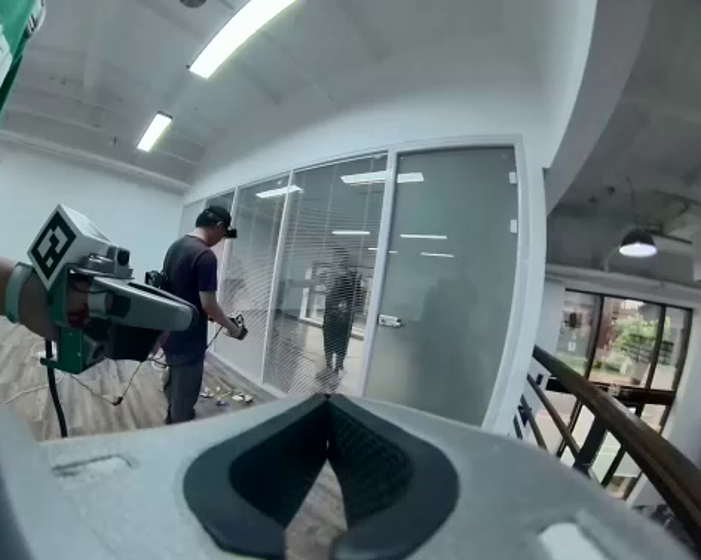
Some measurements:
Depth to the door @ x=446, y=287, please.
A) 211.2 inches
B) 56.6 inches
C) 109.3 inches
B

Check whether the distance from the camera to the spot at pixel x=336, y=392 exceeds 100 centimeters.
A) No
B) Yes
B

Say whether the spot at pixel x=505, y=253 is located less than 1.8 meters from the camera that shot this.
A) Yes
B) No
A

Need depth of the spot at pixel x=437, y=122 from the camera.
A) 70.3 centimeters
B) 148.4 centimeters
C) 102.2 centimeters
B

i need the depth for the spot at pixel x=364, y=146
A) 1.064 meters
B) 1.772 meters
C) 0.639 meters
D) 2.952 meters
B

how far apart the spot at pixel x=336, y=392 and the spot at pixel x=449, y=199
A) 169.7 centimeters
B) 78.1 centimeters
A

